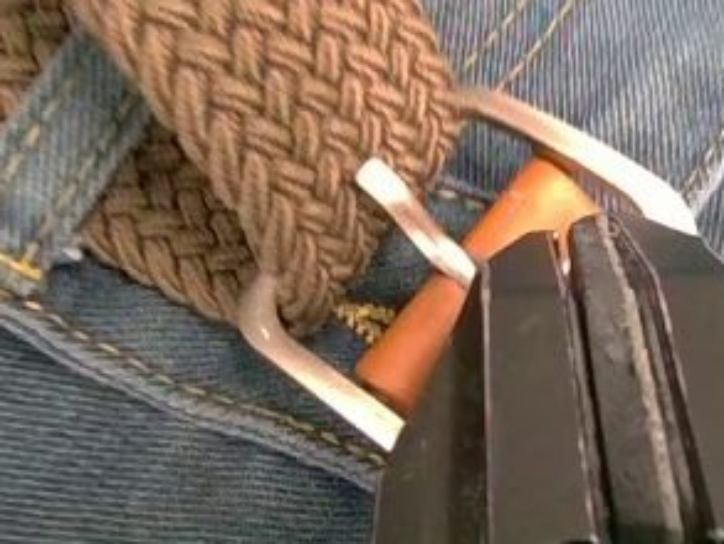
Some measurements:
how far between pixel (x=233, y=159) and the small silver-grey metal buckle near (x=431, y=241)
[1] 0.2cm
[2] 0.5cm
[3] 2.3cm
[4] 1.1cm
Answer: 3
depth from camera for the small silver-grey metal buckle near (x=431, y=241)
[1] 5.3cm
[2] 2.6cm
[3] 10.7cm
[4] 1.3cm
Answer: 3
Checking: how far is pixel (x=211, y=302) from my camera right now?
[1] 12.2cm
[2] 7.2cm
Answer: 1
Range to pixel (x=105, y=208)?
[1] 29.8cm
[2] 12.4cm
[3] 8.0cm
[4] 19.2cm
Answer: 2
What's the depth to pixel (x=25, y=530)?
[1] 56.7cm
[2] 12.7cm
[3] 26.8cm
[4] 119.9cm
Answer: 2
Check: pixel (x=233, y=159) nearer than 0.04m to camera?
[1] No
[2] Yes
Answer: 1
